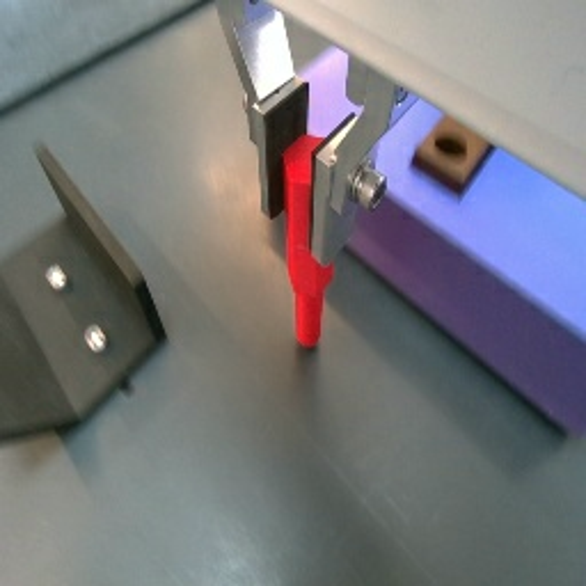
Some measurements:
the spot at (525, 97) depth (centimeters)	5.6
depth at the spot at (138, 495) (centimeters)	17.9
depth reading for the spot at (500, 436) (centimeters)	19.0
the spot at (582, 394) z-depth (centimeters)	17.0
